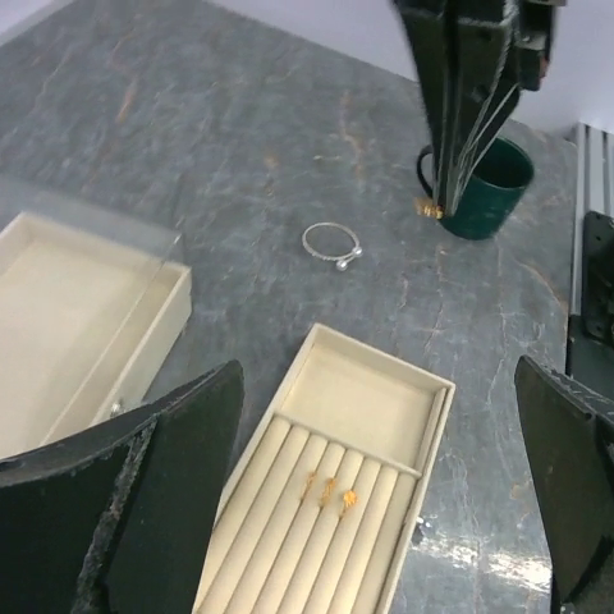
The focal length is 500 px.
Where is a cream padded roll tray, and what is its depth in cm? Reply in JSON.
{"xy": [348, 431], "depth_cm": 40.9}
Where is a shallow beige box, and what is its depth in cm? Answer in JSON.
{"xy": [78, 314], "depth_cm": 36.9}
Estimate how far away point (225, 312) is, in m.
0.448
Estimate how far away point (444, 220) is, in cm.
56.5
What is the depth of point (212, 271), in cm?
46.8
